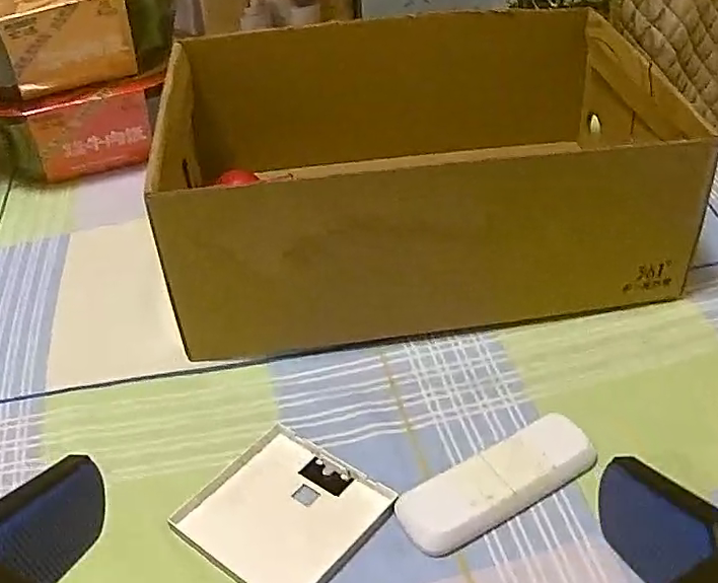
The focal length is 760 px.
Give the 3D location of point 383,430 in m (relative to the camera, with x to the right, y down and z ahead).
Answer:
(0.014, 0.080, 0.430)

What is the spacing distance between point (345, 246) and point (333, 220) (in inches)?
0.82

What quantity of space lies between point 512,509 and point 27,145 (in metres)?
0.49

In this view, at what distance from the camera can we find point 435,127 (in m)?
0.62

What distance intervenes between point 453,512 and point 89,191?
0.43 metres

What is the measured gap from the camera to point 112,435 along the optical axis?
16.91 inches

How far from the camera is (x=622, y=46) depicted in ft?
1.69

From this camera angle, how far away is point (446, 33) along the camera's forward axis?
0.56 meters

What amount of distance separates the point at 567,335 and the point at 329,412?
16.4 cm

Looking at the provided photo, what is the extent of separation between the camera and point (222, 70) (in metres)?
0.56

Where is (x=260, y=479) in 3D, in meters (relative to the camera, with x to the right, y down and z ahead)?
(-0.054, 0.103, 0.405)

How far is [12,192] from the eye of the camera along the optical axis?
634mm

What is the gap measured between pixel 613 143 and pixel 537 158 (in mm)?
204

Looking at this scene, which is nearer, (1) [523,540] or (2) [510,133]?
(1) [523,540]

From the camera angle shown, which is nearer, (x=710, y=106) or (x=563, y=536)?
(x=563, y=536)

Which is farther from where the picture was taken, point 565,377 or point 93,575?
point 565,377

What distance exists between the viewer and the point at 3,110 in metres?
0.57

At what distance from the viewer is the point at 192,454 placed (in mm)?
420

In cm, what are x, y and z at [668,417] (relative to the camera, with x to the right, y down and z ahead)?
(18.5, 7.5, 42.1)

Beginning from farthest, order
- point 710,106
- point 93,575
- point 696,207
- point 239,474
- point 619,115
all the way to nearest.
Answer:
point 710,106, point 619,115, point 696,207, point 239,474, point 93,575

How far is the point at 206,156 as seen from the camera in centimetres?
61.1

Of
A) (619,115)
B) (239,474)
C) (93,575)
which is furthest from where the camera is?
(619,115)

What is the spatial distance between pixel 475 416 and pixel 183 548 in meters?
0.18
